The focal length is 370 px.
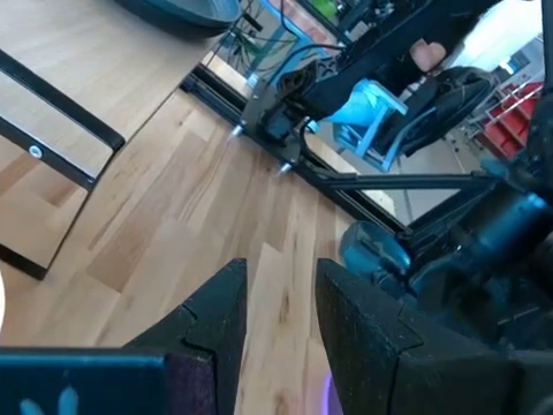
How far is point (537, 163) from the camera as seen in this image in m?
0.285

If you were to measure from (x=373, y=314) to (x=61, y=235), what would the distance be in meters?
0.335

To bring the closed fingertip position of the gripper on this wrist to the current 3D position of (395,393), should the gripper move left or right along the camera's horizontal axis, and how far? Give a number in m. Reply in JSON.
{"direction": "right", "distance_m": 0.017}

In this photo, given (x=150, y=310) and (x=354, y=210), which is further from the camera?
(x=354, y=210)

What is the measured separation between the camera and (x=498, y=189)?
0.987ft

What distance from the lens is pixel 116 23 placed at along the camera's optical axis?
312 mm

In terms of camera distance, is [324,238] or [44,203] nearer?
[44,203]

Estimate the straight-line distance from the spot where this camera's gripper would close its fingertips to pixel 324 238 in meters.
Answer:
0.518

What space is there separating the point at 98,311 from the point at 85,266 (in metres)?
0.044

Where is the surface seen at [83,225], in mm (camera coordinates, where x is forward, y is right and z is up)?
(350, -188, -17)

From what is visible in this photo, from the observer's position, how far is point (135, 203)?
0.406 meters

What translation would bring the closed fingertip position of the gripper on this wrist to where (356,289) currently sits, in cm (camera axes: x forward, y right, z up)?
(-2.5, 1.5, 0.2)

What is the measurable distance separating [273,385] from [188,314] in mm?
360

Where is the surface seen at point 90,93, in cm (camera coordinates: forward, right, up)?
(24.3, -12.5, 7.6)

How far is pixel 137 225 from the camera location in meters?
0.392

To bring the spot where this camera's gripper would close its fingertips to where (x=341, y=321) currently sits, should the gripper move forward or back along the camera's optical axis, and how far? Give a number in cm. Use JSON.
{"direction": "back", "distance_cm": 2.6}

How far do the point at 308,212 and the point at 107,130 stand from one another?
470 millimetres

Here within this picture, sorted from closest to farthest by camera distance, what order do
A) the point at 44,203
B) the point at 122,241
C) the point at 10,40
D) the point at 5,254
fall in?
the point at 10,40 → the point at 5,254 → the point at 44,203 → the point at 122,241

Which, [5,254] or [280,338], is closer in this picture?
[5,254]

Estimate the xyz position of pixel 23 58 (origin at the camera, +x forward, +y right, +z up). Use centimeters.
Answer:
(22.2, -15.8, 9.3)

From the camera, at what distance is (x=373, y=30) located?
1.679 ft

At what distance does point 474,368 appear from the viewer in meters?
0.044

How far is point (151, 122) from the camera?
504 millimetres

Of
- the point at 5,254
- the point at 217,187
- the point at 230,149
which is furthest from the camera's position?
the point at 230,149

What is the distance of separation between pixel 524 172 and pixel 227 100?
1.533 ft

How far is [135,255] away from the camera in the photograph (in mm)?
368

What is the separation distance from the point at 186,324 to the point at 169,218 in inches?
14.87
